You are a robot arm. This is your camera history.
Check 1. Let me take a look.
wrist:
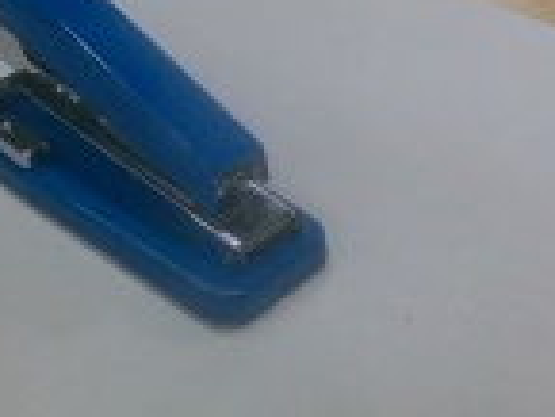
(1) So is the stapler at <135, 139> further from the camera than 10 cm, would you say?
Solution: Yes
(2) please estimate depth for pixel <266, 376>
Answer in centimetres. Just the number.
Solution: 21.7
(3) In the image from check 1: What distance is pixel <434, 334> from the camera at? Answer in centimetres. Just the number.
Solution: 23.7
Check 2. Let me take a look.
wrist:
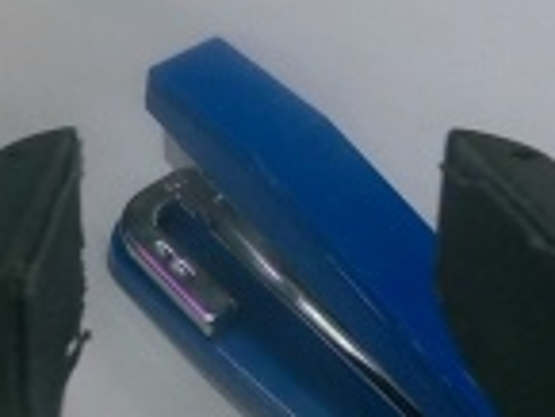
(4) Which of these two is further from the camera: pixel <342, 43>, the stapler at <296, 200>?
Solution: pixel <342, 43>
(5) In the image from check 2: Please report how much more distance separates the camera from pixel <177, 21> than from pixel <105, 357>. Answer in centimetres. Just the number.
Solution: 10.4
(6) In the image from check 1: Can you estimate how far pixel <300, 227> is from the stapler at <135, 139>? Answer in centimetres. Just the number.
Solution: 5.5
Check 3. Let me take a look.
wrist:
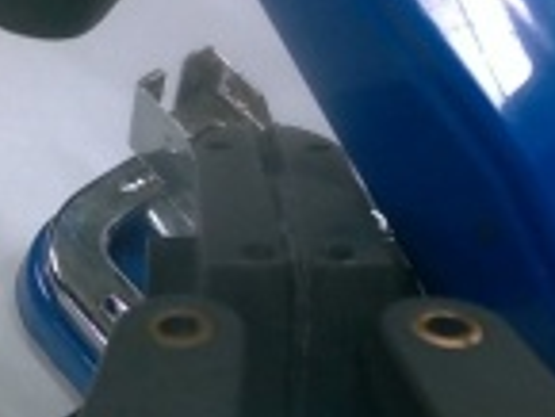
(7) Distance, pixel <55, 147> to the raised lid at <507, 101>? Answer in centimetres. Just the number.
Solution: 9.6
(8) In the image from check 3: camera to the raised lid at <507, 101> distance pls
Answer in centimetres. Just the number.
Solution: 9.0
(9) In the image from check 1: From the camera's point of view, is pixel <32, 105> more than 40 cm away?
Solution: No
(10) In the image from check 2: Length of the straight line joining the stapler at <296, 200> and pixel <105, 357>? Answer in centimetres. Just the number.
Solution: 6.9
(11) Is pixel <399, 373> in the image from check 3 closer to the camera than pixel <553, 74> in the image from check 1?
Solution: Yes
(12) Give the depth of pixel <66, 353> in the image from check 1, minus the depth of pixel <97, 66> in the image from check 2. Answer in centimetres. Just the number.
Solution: -7.8
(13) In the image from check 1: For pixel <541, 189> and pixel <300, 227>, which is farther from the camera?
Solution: pixel <541, 189>
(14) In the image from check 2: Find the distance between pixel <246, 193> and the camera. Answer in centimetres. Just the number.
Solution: 18.6
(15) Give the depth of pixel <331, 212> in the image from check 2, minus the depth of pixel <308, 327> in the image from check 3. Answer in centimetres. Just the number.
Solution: 10.1
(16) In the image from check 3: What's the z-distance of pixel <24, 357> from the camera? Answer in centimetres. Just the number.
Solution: 13.3
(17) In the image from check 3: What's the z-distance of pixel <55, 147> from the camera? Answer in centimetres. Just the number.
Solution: 15.8
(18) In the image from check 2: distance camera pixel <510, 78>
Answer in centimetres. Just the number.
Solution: 29.3
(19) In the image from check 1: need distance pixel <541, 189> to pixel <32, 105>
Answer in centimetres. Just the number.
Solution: 17.6
